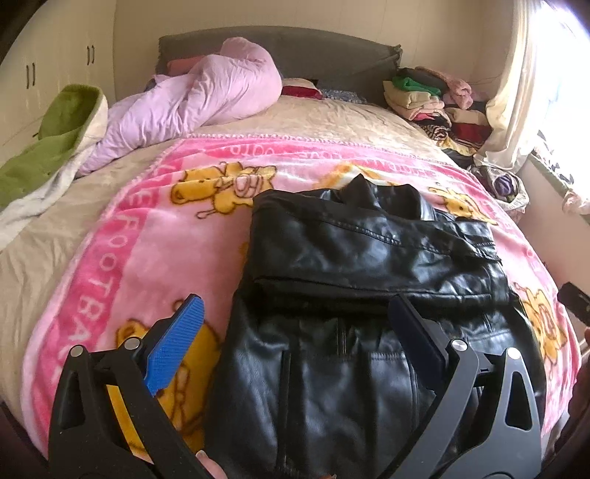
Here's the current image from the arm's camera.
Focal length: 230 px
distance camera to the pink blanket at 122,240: 0.271 m.
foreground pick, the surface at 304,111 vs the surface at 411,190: The surface at 411,190.
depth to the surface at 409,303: 0.091 m.
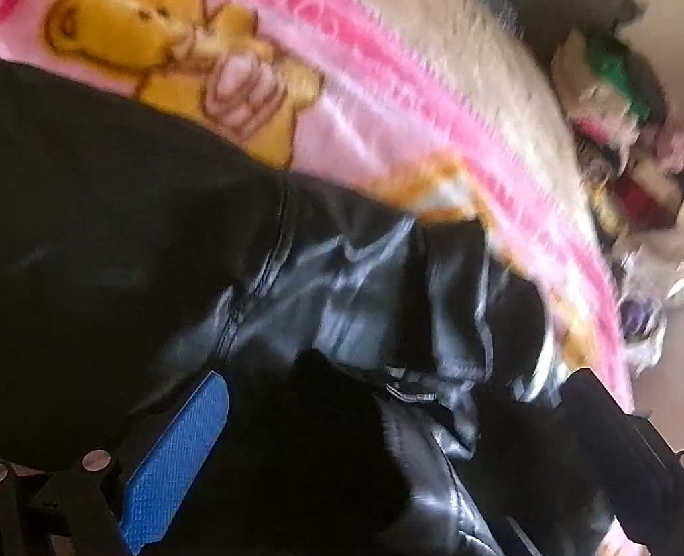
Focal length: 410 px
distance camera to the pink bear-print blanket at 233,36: 0.264 m.
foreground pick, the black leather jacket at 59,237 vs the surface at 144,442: The surface at 144,442.
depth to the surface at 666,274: 1.382 m.
